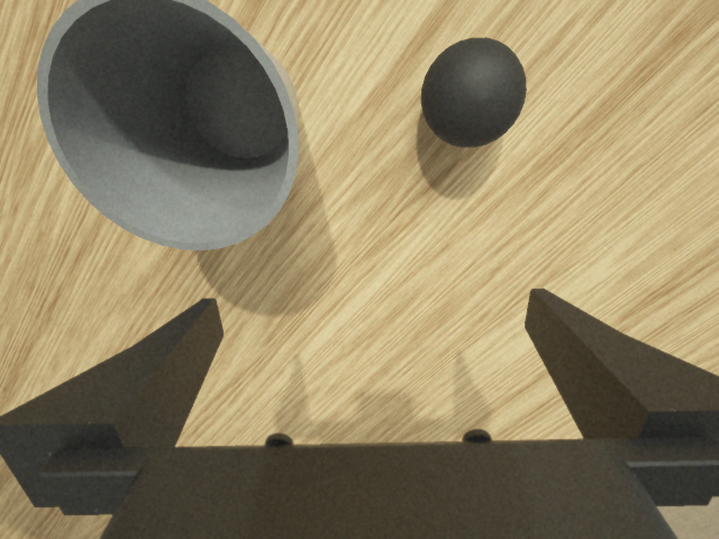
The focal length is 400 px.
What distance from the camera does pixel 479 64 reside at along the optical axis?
0.486 feet

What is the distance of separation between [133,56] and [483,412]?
0.958 ft

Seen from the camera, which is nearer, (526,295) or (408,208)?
(408,208)

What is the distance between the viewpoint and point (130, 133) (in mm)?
154

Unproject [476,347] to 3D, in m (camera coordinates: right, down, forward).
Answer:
(0.078, 0.052, 0.263)

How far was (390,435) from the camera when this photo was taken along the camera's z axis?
12.06 inches

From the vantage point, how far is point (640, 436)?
7.5 centimetres

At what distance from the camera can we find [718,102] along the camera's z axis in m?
0.19

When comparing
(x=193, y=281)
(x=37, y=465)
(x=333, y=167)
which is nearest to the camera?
(x=37, y=465)

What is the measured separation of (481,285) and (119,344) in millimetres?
238

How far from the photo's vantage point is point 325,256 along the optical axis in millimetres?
232

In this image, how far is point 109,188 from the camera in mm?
140

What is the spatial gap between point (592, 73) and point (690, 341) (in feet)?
0.62

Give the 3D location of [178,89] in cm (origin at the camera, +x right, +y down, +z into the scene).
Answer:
(-8.2, -8.1, 17.9)

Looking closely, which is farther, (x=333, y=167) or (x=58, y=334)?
(x=58, y=334)

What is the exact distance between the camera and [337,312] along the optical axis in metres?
0.25

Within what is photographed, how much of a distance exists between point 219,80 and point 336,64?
54 mm
